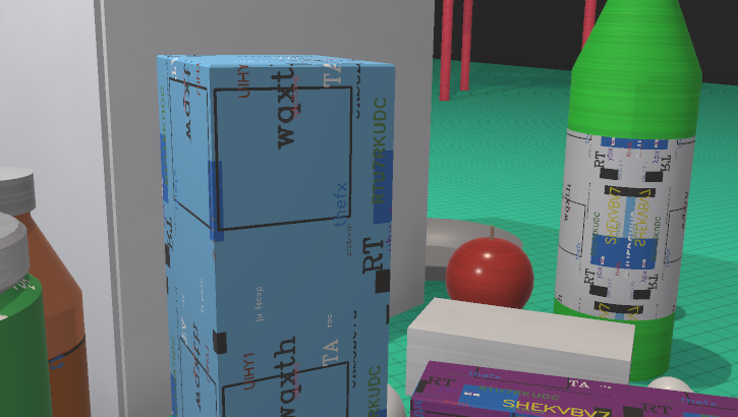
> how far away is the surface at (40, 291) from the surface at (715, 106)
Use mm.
2312
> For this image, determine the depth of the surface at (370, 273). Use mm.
294
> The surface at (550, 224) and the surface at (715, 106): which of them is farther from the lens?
surface at (715, 106)
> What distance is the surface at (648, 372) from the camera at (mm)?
488
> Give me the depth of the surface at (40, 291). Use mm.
237
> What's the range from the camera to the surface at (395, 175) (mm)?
564
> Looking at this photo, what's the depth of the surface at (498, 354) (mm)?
440
